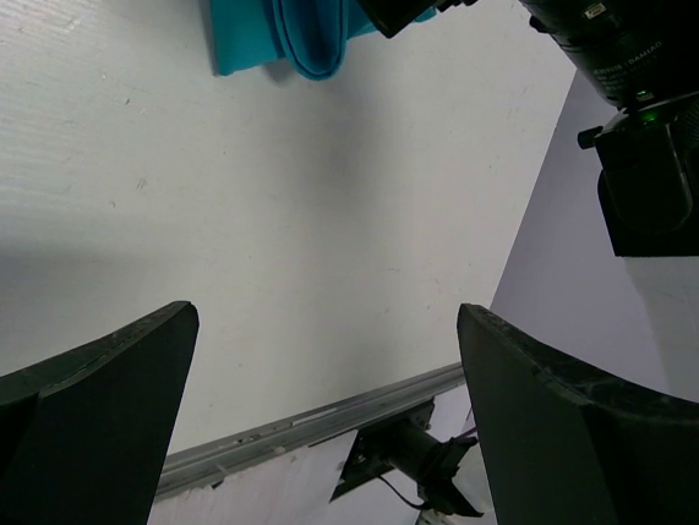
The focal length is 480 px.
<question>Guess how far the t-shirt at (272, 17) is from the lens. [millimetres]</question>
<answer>Somewhere near 267 millimetres.</answer>
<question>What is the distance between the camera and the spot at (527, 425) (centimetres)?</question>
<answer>About 9.5 centimetres from the camera.</answer>
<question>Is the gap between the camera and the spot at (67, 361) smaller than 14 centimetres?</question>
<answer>yes</answer>
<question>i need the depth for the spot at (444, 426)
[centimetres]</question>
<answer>Somewhere near 85.2 centimetres.</answer>
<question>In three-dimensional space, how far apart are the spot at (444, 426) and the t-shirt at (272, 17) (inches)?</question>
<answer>The distance is about 29.7 inches.</answer>
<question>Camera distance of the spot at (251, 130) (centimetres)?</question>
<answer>Maybe 31.5 centimetres.</answer>
